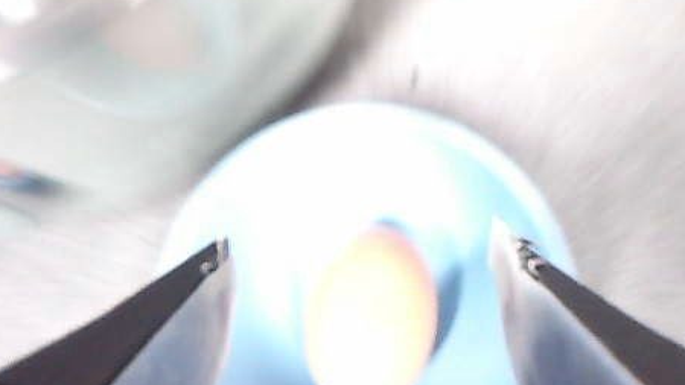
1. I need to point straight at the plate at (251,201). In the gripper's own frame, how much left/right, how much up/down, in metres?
In the tool frame, pointing the fingers straight at the plate at (251,201) calls for a shift of 0.04 m to the left and 0.03 m down.
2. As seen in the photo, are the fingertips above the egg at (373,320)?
Yes.
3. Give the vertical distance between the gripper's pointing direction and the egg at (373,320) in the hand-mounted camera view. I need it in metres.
In tool coordinates, the vertical delta from the gripper's pointing axis to the egg at (373,320) is 0.06 m down.
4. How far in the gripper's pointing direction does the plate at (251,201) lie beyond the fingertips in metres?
In the gripper's forward direction, the gap from the tips to the plate at (251,201) measures 0.08 m.
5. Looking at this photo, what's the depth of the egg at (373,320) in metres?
The distance between the camera and the egg at (373,320) comes out to 0.21 m.
